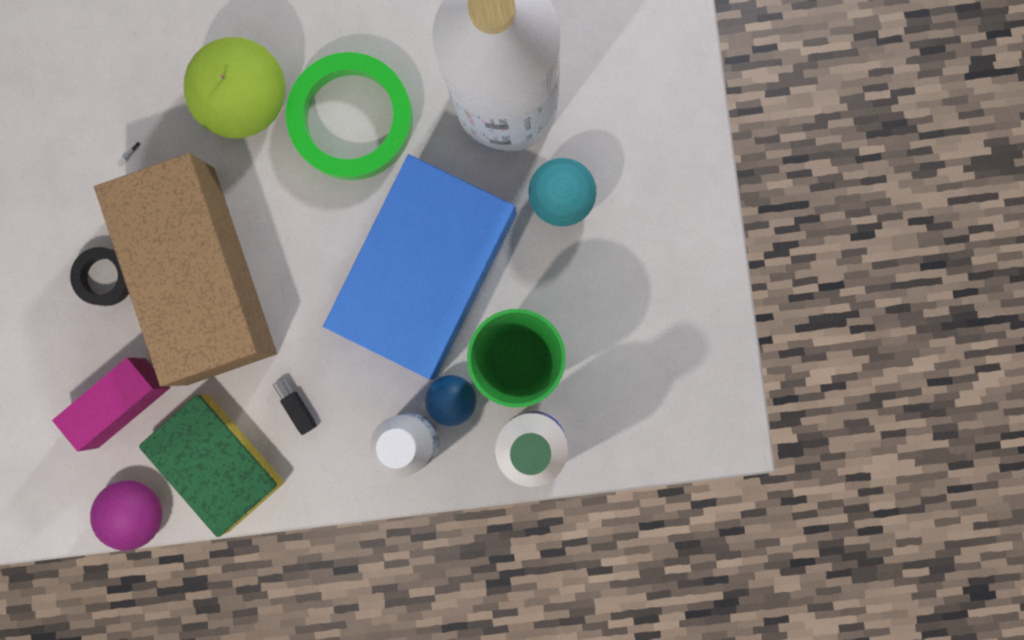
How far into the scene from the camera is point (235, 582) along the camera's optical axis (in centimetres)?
177.8

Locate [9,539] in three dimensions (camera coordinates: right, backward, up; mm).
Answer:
(-428, -1180, -187)

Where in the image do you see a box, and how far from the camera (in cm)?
(185, 270), 109.9 cm

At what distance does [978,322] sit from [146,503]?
1.103 meters

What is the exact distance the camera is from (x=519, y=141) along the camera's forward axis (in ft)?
3.717

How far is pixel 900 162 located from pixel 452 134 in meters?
0.808

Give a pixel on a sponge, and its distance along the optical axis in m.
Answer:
(211,464), 1.141 m

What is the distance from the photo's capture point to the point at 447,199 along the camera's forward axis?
1120mm

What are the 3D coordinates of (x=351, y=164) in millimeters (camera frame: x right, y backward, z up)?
(-134, -1160, 130)

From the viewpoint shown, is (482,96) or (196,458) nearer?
(482,96)

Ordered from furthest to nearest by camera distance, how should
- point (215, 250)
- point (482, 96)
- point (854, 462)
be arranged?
point (854, 462), point (215, 250), point (482, 96)

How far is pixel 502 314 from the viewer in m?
1.072

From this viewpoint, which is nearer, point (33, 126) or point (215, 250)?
point (215, 250)

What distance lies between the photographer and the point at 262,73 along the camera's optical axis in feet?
3.681

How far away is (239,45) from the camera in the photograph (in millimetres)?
1125

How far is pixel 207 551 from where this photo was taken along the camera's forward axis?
1780mm

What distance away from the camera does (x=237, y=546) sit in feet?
5.838

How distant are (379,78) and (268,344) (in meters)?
0.241

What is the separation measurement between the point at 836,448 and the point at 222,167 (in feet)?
3.033
